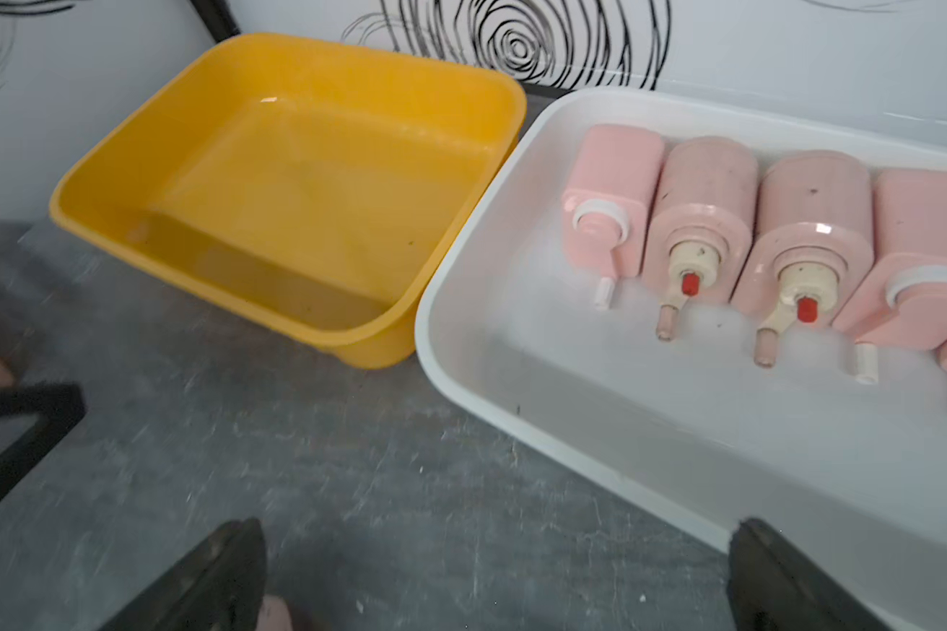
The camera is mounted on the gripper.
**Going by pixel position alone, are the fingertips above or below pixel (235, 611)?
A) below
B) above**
B

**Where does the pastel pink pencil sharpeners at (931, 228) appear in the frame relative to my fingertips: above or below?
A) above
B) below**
A

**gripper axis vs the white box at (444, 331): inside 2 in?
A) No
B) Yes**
A

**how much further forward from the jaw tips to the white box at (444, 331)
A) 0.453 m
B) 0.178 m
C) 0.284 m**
B

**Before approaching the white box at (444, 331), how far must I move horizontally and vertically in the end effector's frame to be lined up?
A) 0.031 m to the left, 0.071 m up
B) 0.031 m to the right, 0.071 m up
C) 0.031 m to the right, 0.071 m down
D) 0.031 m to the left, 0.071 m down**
D

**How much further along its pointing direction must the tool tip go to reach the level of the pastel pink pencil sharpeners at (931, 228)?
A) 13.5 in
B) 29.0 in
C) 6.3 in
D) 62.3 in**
C

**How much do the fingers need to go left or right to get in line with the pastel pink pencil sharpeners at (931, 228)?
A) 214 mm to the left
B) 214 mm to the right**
B

